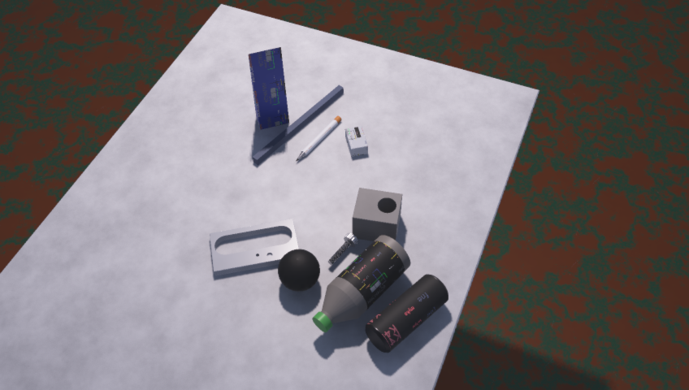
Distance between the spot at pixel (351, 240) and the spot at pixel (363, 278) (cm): 10.9
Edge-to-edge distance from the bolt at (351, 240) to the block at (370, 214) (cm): 0.6
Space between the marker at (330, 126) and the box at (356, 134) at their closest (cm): 2.8
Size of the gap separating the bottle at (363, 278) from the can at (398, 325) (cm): 1.7
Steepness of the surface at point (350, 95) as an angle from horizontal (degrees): 0
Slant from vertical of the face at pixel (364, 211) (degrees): 90
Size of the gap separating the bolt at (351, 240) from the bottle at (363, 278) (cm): 3.3
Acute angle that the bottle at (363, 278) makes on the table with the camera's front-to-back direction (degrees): 43
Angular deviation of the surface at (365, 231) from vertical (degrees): 0
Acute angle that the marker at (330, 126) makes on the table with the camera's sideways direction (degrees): 53
